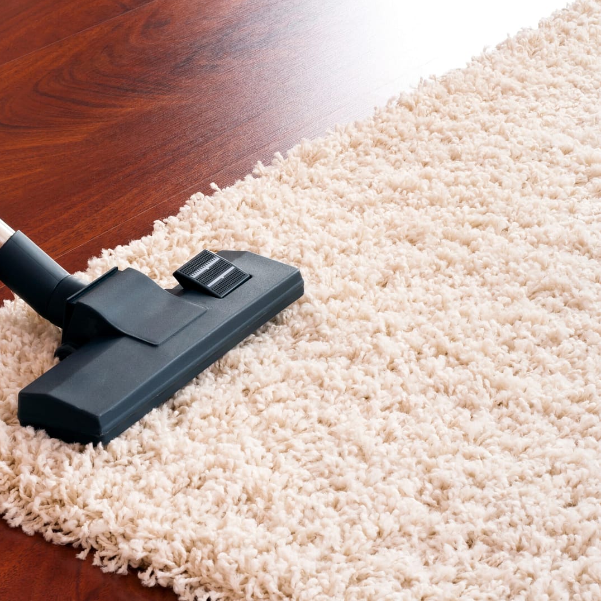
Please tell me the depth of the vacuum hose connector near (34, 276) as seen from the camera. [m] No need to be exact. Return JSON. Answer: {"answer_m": 1.12}
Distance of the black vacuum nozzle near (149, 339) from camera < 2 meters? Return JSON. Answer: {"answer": true}
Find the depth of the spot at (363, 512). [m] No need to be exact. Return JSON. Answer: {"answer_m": 0.96}
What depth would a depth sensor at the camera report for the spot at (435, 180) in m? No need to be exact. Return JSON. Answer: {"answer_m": 1.29}
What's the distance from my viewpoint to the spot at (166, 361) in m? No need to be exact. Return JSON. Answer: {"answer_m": 1.04}
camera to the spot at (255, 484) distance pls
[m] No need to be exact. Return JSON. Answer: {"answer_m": 0.99}
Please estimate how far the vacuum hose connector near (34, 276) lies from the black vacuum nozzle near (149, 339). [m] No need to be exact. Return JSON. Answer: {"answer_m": 0.12}
